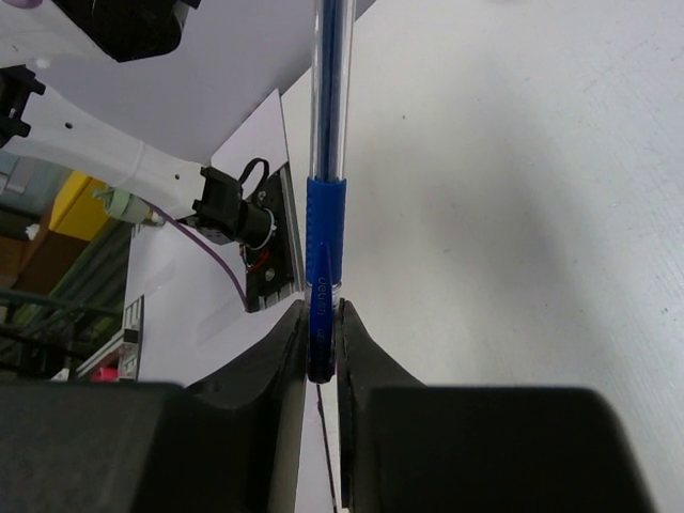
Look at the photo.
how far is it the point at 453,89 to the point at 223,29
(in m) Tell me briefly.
I get 0.411m.
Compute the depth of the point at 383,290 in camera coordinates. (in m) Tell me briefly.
That's 0.473m.
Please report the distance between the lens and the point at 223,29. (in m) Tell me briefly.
Maybe 0.672m.
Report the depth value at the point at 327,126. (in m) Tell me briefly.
The depth is 0.100m.
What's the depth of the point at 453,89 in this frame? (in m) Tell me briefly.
0.485m, roughly.
